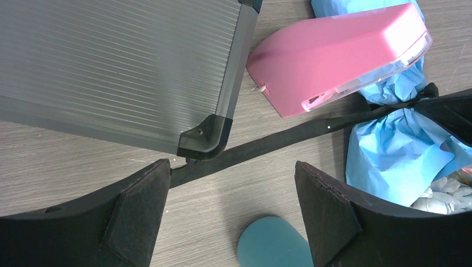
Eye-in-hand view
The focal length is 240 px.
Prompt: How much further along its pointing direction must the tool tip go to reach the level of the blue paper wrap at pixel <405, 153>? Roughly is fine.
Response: 4 inches

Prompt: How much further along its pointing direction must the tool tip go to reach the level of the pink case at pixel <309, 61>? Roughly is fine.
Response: 5 inches

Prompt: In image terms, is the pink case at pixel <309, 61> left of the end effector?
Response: Nope

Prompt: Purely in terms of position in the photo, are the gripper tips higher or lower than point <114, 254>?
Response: Higher

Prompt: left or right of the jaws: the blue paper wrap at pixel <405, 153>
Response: Right

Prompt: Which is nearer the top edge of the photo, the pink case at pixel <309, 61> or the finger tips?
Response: The pink case at pixel <309, 61>

